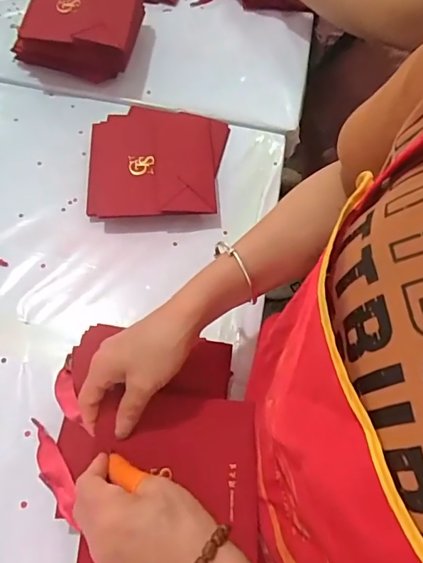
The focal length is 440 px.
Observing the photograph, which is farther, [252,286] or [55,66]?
[55,66]

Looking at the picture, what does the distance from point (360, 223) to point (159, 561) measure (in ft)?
0.774

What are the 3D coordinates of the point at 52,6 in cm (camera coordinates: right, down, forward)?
(-21.7, -37.5, 56.6)

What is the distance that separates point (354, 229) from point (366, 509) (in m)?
0.121

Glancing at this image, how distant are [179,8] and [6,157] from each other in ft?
1.294

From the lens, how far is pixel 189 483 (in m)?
0.374

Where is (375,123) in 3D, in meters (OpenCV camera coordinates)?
(0.109, -0.106, 0.287)

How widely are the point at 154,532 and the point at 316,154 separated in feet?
2.419

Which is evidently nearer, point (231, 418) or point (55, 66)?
point (231, 418)

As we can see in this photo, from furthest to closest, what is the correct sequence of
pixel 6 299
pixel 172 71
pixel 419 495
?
pixel 172 71
pixel 6 299
pixel 419 495

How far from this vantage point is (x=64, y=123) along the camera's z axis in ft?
1.946

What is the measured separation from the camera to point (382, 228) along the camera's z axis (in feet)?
0.624

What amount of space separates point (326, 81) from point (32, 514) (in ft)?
2.490

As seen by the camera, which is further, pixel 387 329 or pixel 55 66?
pixel 55 66

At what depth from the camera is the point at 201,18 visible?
699 mm

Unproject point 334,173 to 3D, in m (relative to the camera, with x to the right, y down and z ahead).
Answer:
(0.106, -0.094, 0.373)

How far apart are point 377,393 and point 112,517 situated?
19.3cm

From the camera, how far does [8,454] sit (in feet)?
1.355

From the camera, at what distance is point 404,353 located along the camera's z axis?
16.9 centimetres

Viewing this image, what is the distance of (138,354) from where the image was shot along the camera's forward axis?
342 mm

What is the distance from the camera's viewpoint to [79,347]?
453 mm

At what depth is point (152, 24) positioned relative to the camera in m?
0.675

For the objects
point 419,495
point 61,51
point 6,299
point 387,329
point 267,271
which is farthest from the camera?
point 61,51
